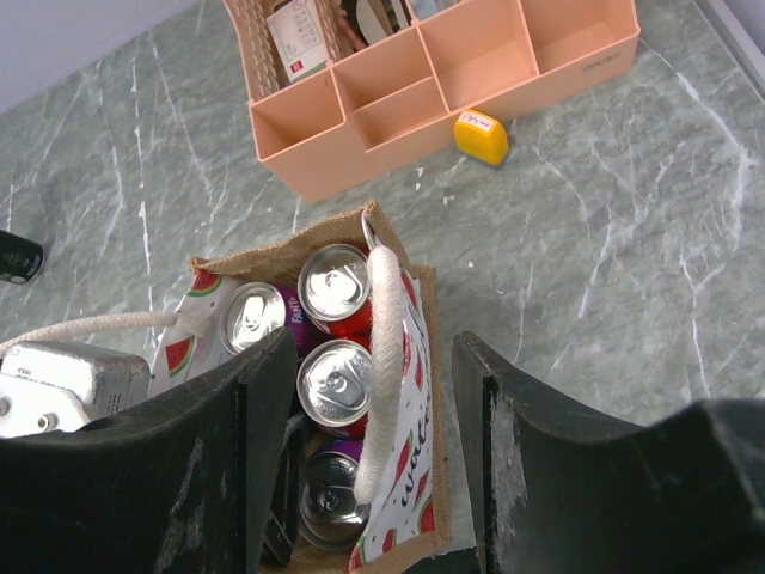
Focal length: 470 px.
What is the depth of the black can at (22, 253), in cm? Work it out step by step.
Real size ≈ 5.5 cm
Edge pixels: (22, 238), (22, 282)
Size in pixels = 282 − 238 = 44 px
Depth = focal length × real size / size in pixels = 470 × 5.5 / 44 = 58.8 cm
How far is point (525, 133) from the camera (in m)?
0.424
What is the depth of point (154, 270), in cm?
52.2
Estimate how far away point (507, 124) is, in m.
0.431
